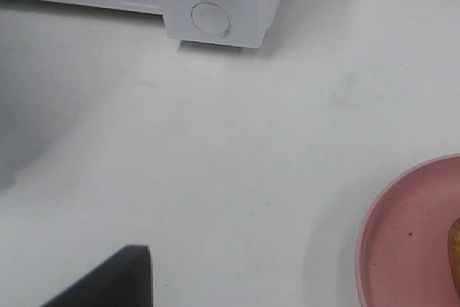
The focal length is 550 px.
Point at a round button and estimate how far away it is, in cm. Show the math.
Pixel: (210, 18)
Edges: (192, 9), (229, 27)
Apparent size = sqrt((229 - 192)^2 + (27 - 9)^2) = 41 px
Actual size: about 3.6 cm
Distance = focal length * actual size / apparent size = 550 * 3.6 / 41 = 48.3 cm
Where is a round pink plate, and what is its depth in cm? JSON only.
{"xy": [406, 288], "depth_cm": 37.2}
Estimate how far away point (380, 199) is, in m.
0.393
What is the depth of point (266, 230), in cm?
41.2
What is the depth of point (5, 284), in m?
0.382
